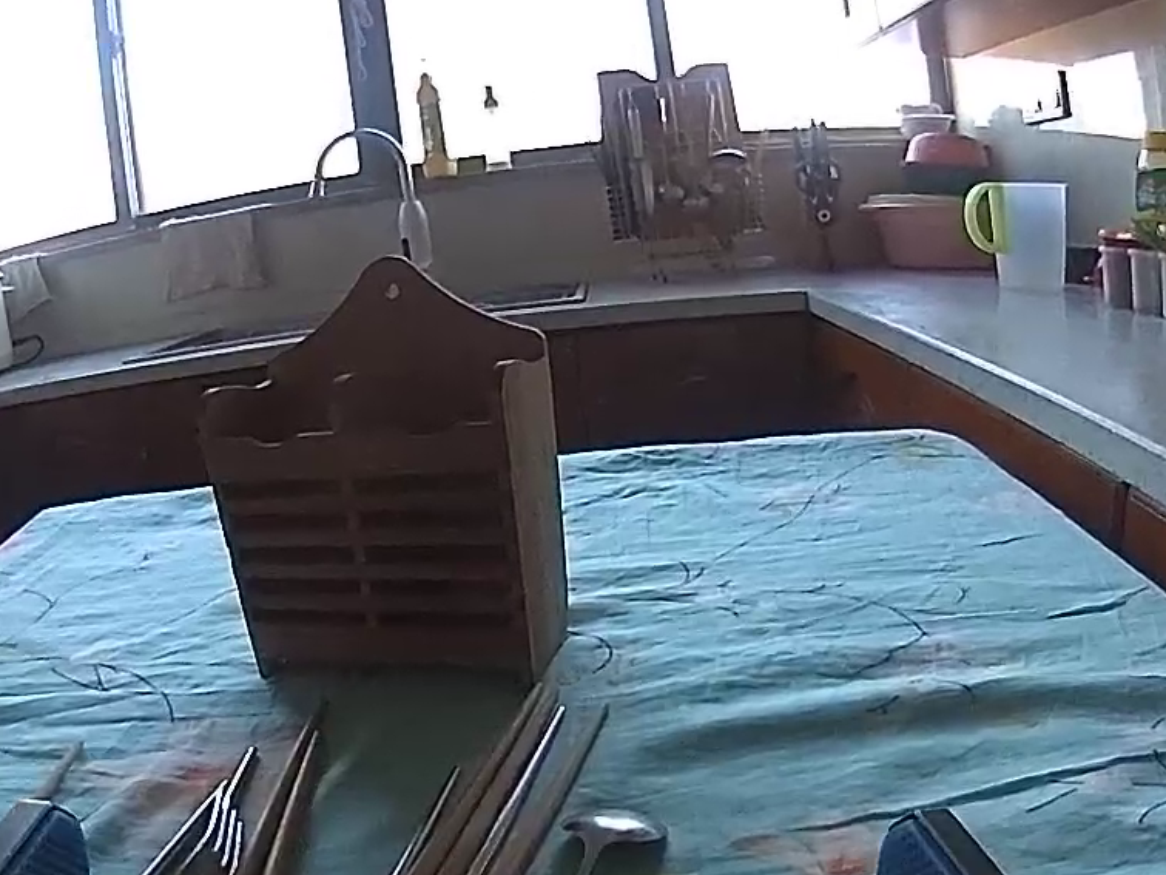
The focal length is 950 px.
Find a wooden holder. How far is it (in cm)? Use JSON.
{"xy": [389, 493], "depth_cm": 39.9}
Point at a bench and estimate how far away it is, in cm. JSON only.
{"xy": [919, 647], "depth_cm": 38.0}
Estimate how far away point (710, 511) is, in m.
0.591
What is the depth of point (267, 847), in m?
0.312
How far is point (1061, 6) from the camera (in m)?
1.128
